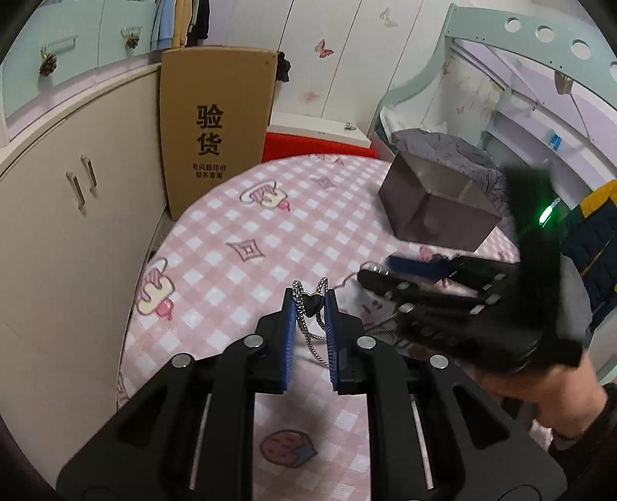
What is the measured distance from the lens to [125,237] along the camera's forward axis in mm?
631

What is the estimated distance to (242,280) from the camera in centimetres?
17.1

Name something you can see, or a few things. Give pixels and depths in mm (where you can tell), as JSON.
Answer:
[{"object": "necklace", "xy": [309, 303]}, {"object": "desk", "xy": [270, 247], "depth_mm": 200}]

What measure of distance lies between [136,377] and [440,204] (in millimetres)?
291

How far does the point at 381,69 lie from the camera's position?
49.69 inches

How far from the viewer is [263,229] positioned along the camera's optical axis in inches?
8.37

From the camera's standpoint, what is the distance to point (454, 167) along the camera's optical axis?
1.10 metres

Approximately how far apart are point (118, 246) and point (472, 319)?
2.816 feet

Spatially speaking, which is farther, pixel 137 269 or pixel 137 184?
pixel 137 269

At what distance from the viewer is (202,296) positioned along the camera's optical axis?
0.502 ft

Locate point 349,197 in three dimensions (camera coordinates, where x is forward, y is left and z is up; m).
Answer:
(0.281, -0.047, 0.048)

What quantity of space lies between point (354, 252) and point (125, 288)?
81.9cm

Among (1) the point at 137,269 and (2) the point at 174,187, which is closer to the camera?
(1) the point at 137,269

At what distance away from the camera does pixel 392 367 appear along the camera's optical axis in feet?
0.21

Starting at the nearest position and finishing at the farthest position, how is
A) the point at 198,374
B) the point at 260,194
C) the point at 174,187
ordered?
the point at 198,374 < the point at 260,194 < the point at 174,187

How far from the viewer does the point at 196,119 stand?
2.464 ft

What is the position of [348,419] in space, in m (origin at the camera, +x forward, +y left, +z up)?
(0.116, -0.024, -0.113)

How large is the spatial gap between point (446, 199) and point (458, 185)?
0.437 ft
